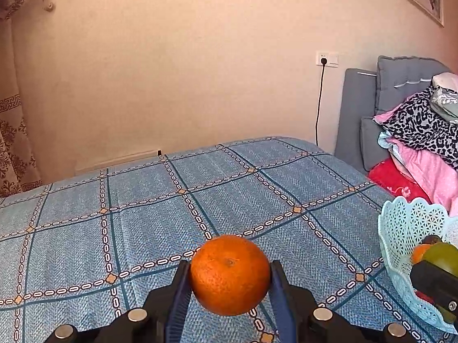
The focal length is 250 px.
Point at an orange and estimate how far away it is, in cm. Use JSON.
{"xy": [229, 269], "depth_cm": 10.6}
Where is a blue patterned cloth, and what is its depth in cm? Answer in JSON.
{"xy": [78, 251], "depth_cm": 27.8}
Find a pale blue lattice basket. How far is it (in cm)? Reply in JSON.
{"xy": [404, 223], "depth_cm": 28.2}
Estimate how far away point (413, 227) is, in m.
0.28
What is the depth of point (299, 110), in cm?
132.9
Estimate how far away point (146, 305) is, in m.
0.09
